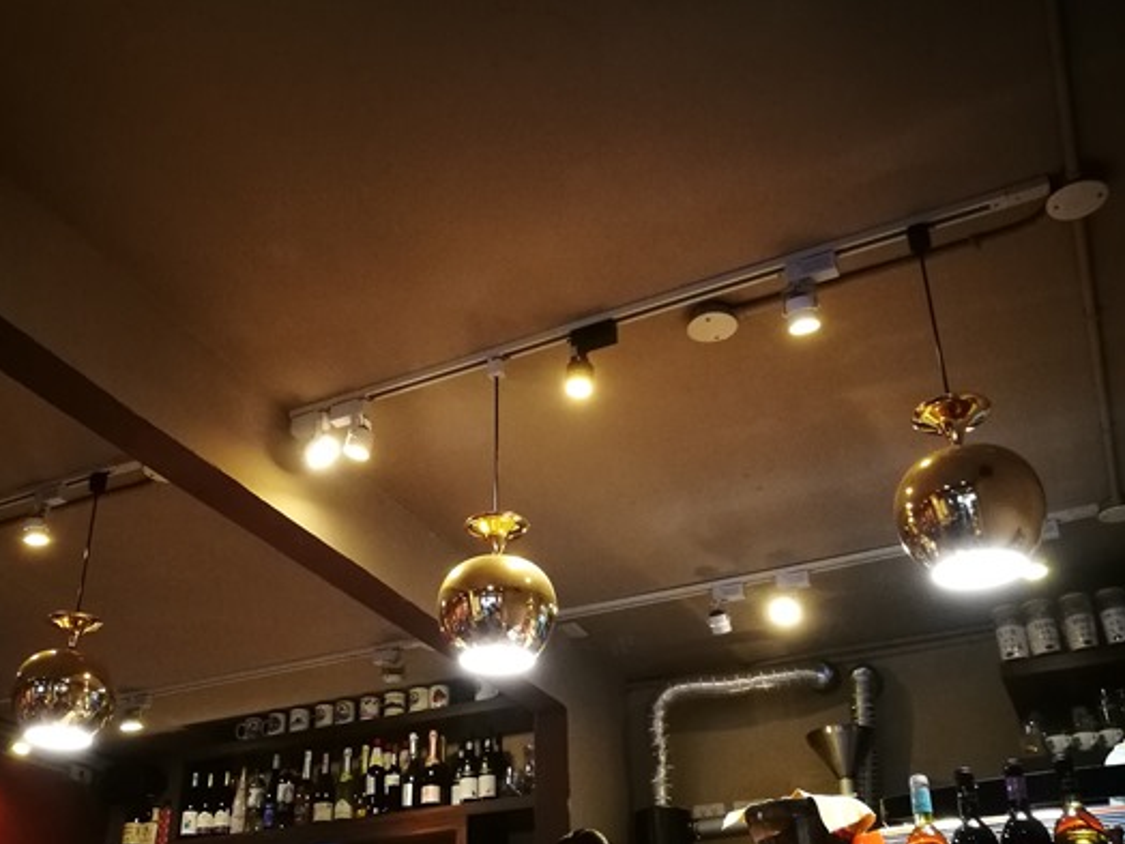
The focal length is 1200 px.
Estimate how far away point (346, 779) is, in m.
5.104
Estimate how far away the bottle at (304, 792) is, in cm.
523.4
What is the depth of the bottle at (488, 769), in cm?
484.6
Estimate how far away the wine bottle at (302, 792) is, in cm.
523.4
